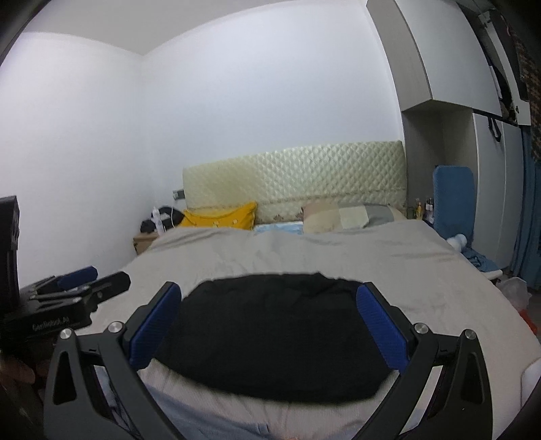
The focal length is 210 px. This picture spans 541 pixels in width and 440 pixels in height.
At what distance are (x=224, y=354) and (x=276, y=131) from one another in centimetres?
145.5

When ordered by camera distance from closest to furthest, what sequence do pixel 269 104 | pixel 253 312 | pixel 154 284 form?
pixel 253 312
pixel 154 284
pixel 269 104

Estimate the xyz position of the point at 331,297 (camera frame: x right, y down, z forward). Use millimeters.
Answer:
(142, 166, 439)

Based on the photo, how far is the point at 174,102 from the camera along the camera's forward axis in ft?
5.034

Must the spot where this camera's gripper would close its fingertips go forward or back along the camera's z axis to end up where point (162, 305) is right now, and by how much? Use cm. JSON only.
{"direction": "back", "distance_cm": 4.3}

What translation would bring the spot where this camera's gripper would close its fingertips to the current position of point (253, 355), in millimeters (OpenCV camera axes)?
(-30, 200, 191)

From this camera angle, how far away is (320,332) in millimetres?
341

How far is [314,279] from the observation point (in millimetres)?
489

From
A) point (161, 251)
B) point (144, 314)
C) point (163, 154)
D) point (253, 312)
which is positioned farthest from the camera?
point (163, 154)

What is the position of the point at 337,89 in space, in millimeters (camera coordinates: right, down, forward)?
(503, -995, 1243)

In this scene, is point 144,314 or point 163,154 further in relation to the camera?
point 163,154

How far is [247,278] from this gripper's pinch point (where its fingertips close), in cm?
41.7

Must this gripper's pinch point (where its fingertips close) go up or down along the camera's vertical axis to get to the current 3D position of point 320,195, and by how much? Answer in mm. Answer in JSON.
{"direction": "up", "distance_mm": 234}

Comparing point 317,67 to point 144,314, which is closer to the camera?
point 144,314

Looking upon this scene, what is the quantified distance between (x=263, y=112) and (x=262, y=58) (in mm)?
507

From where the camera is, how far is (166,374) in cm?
36.7

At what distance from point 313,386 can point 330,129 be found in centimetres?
148.6

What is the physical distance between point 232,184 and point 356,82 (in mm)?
1258

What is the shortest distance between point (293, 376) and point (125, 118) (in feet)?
7.131

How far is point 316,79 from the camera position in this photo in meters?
1.254

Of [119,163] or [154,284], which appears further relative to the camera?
[119,163]

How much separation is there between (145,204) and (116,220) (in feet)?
1.287

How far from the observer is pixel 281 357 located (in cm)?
31.4

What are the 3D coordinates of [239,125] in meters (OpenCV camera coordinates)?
(-0.228, -0.768, 1.484)

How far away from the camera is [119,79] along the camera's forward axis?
1214 millimetres

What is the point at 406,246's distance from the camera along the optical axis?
78.2 centimetres

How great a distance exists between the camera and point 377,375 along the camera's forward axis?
26.9cm
